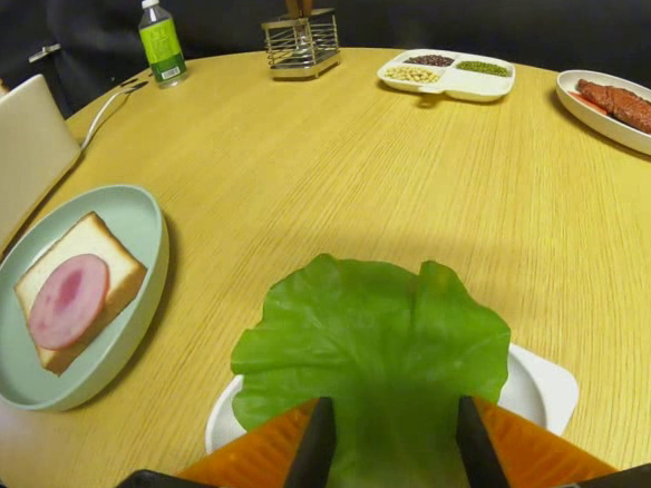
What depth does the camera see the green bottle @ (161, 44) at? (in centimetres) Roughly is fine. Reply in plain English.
49cm, roughly.
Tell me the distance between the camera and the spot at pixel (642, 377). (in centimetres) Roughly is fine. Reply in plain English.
Around 12cm.
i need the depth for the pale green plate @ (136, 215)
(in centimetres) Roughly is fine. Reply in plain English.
Around 26cm.
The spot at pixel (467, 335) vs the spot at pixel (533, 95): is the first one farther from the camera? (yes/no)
no
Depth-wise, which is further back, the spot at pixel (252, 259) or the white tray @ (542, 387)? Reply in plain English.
The farther one is the spot at pixel (252, 259).
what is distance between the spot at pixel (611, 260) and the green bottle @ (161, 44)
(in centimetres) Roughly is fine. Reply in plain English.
Straight line: 70cm.
